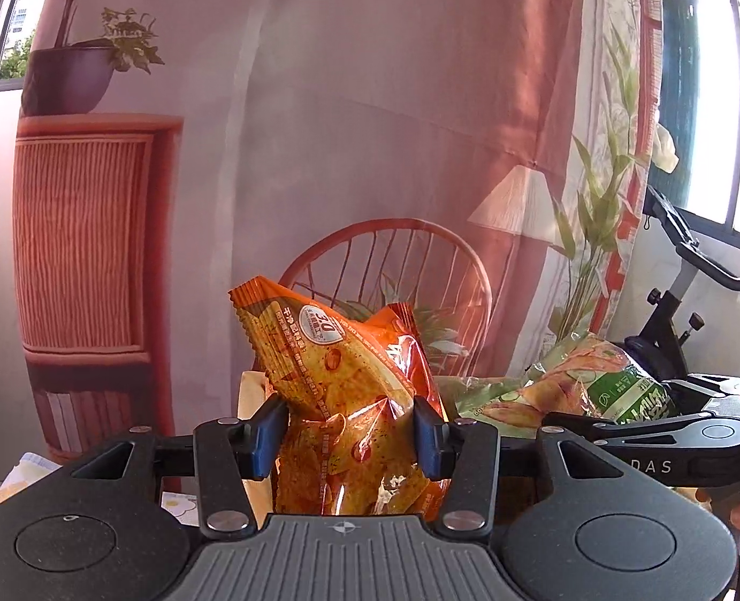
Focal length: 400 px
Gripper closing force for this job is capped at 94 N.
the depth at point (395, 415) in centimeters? approximately 13.3 cm
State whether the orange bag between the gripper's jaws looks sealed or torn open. It looks sealed.
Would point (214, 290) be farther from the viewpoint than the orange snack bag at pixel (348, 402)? yes
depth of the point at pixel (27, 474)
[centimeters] approximately 30.7 cm
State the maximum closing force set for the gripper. 94 N
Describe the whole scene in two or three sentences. A dark gripper holds a shiny orange snack bag between its jaws, with more packaged items just behind it. A large pinkish fabric printed with a chair, a lamp and plants hangs across the background. An exercise bike stands by a bright window on the right.
